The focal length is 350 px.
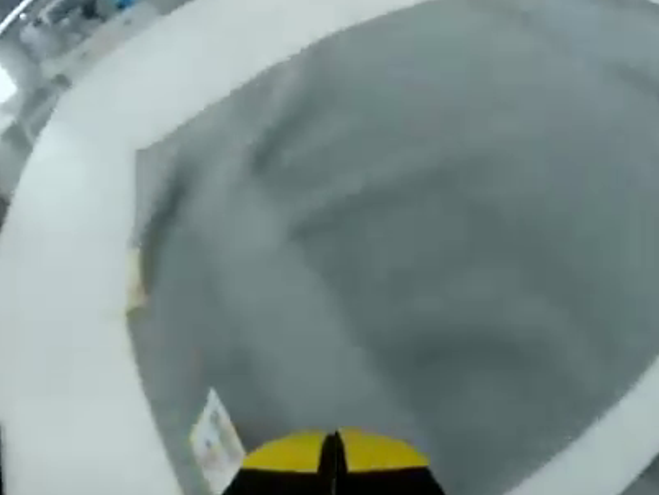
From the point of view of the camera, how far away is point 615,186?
0.113 meters

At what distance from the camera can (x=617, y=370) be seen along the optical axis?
0.280 ft

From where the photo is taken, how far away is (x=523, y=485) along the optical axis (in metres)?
0.084

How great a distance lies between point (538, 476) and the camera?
8.3 cm
